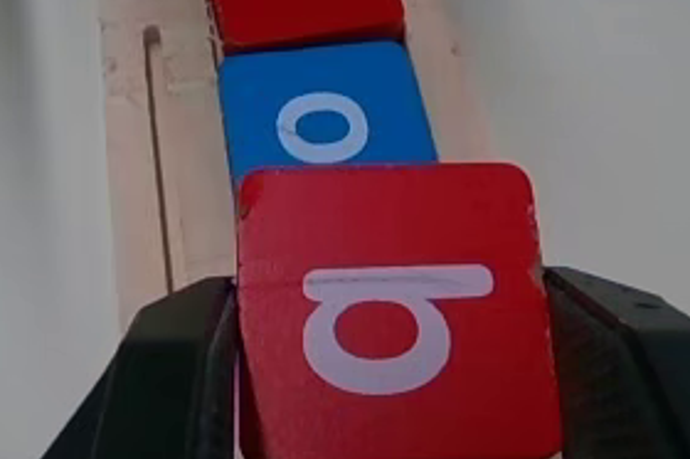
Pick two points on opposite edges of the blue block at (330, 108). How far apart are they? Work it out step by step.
True size ~ 3.1 cm
Opposite edges: (225, 120), (419, 98)
Size in the image = sqrt((419 - 225)**2 + (120 - 98)**2) = 195 px
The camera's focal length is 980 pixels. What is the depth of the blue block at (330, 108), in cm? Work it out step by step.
Depth = focal length * true size / size in the image = 980 * 3.1 / 195 = 15.6 cm
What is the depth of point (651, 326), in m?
0.08
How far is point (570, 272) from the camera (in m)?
0.10
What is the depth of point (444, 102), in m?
0.16
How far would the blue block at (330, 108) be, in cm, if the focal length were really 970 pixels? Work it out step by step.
Depth = focal length * true size / size in the image = 970 * 3.1 / 195 = 15.4 cm
